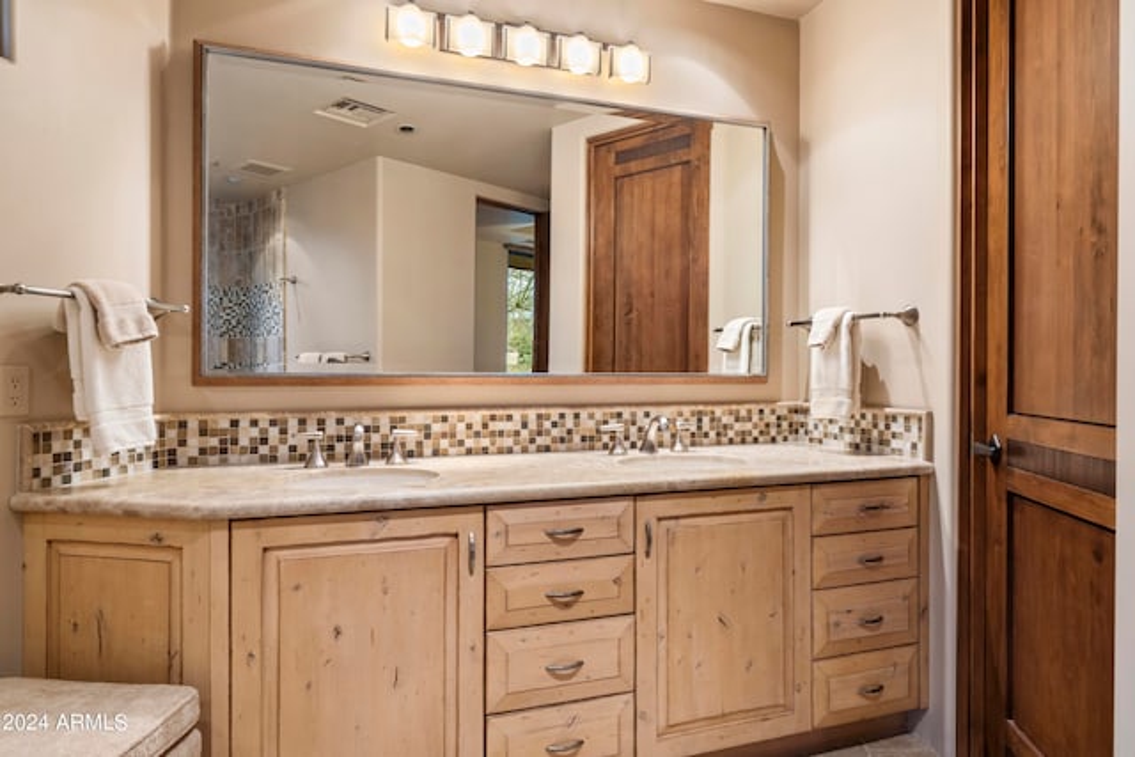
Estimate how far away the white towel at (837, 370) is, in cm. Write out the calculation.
Endpoints: (834, 307), (833, 419)
Real size ≈ 35.9 cm
Size in the image = √((834 - 833)² + (419 - 307)²) = 112 px
Focal length ≈ 700 px
Depth = focal length × real size / size in the image = 700 × 35.9 / 112 = 224.4 cm
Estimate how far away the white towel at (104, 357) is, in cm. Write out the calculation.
Endpoints: (104, 279), (123, 452)
Real size ≈ 38.7 cm
Size in the image = √((123 - 104)² + (452 - 279)²) = 174 px
Depth = focal length × real size / size in the image = 700 × 38.7 / 174 = 155.7 cm
